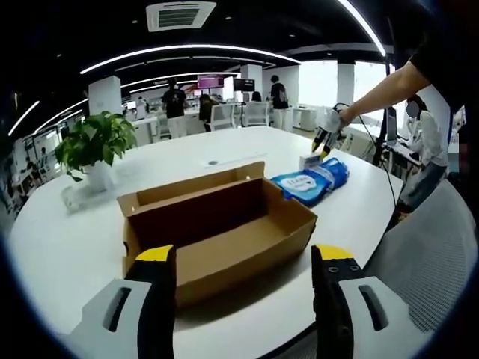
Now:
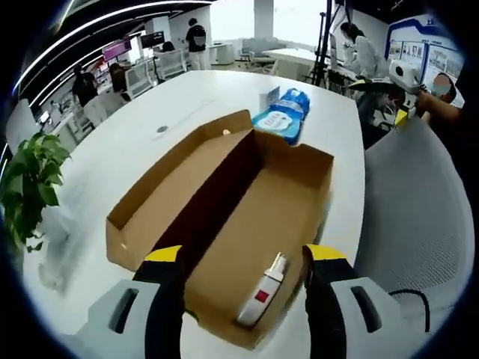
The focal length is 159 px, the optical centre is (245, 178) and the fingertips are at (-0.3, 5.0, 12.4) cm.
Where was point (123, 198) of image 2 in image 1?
[155, 188]
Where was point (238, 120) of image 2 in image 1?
[257, 169]
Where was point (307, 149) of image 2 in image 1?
[295, 204]
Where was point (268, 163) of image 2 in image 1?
[269, 211]
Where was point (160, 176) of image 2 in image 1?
[188, 189]
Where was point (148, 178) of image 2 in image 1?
[179, 186]
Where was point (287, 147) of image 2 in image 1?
[280, 199]
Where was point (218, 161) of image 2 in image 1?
[220, 188]
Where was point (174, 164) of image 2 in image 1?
[202, 186]
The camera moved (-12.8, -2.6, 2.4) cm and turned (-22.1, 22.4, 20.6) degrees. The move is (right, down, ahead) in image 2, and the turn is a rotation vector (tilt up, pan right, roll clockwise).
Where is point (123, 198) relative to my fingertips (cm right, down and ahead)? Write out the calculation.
In image 1: (155, 188)
Lens distortion: too large to triangulate
Depth by eye ≈ 23.5 cm
Right of the camera ≈ -23.1 cm
Down from the camera ≈ 3.9 cm
From the fingertips = (right, down, depth) − fingertips = (-23.1, 3.9, 23.5) − (-0.3, 5.0, 12.4) = (-22.8, -1.1, 11.1) cm
Would closing now pinch that exact spot? no
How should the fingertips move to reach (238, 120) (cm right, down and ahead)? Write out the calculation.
In image 1: (257, 169)
Lens distortion: small
With the camera's turn undone = (257, 169) rotated by (22.1, -22.4, -20.6) degrees = (174, 109)
Parallax in x = 174 − 238 = -64 px
Pixels from centre = 174 − 245 = -71 px
Depth = (focal length × move right − pixels from centre × move ahead) / parallax = (159 × (-12.8) − (-71) × 2.4) / (-64) = (-2035.2 − (-170.4)) / (-64) = -1864.8 / (-64) = 29.1 cm
Right of the camera ≈ -1.3 cm
Down from the camera ≈ -11.1 cm
From the fingertips = (right, down, depth) − fingertips = (-1.3, -11.1, 29.1) − (-0.3, 5.0, 12.4) = (-1.0, -16.1, 16.7) cm
Would closing now pinch that exact spot? no
